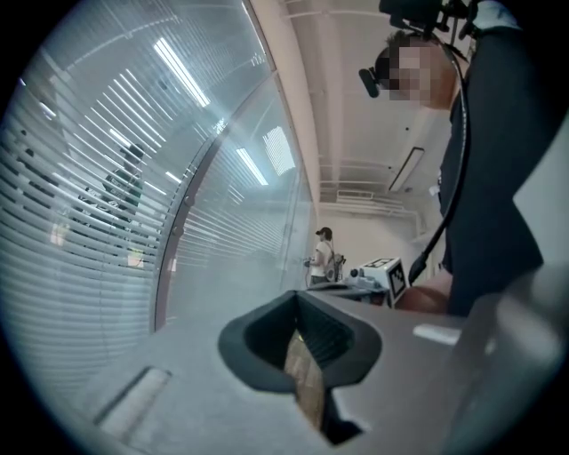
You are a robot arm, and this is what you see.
I'm trying to tell which is farther from the camera, the spot at (197,311) or the spot at (348,107).
the spot at (348,107)
distance camera the spot at (185,179)
In m, please.
~0.334 m
Roughly how far is the spot at (389,270) from the spot at (252,207) in the actual scene, in m?
~0.644 m
So how far is the spot at (185,179) from the spot at (348,107), in m?
~2.761 m
Which is nearer to us in this shot, the spot at (389,270) or the spot at (252,207)?
the spot at (389,270)
depth check: the spot at (220,205) vs the spot at (170,155), which is farther
the spot at (220,205)
Let me check the distance from the spot at (170,155) to the spot at (220,205). In m, please.
~0.250 m
